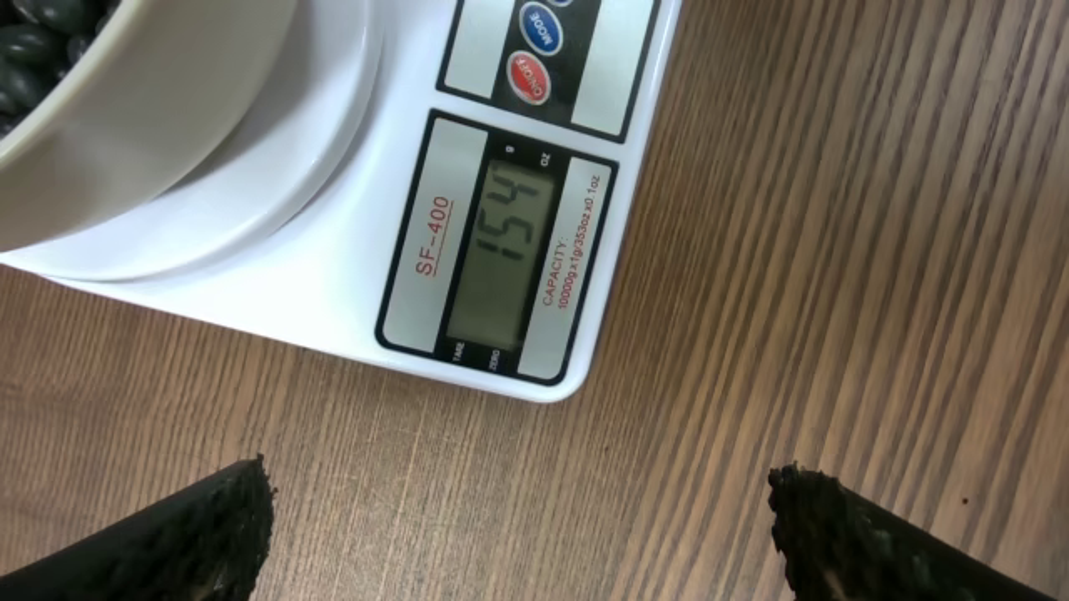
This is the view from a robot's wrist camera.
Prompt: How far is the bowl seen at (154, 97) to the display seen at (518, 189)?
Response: 3.5 inches or so.

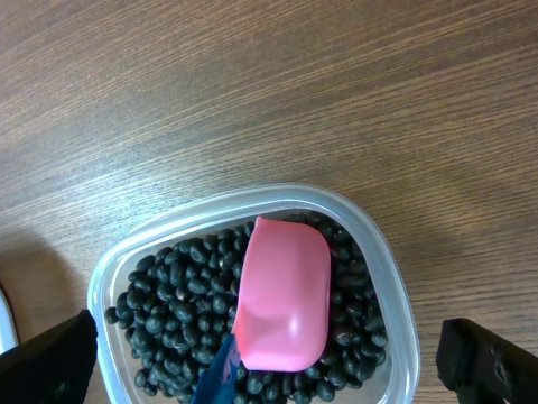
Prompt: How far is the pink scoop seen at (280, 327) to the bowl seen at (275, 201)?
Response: 2.1 inches or so.

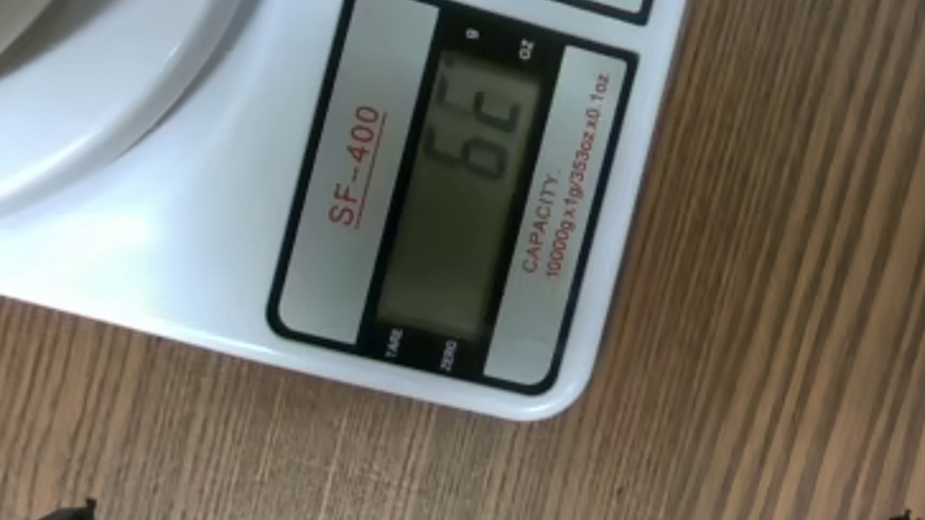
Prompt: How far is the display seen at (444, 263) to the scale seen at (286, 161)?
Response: 1.3 inches or so.

